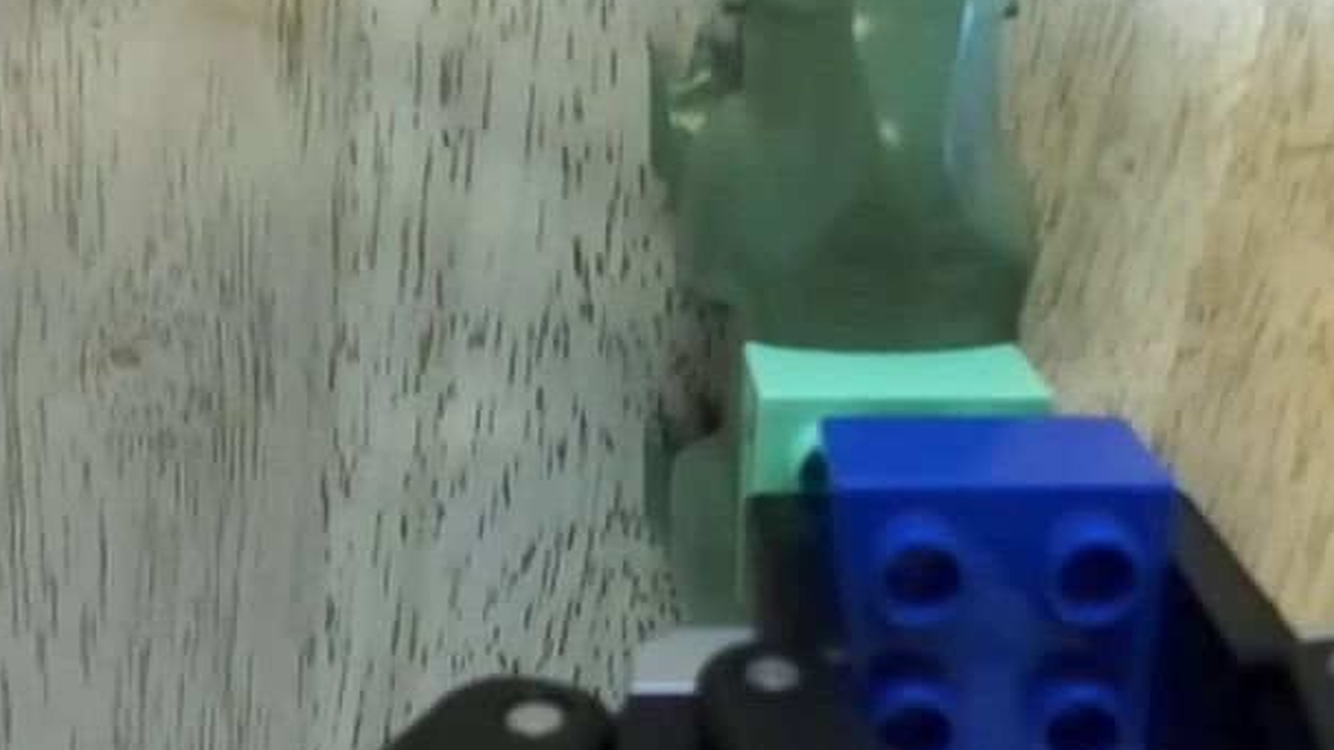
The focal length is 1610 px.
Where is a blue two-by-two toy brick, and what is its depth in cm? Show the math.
Position in the image: (1001, 516)
Endpoints: (837, 597), (1159, 597)
Apparent size = 1159 - 837 = 322 px
Physical size ≈ 3.0 cm
Depth = focal length × physical size / apparent size = 1610 × 3.0 / 322 = 15.0 cm
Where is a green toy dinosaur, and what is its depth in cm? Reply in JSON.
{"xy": [837, 165], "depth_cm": 18.3}
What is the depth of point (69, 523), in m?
0.239
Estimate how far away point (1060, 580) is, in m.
0.147
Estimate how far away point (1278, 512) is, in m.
0.265
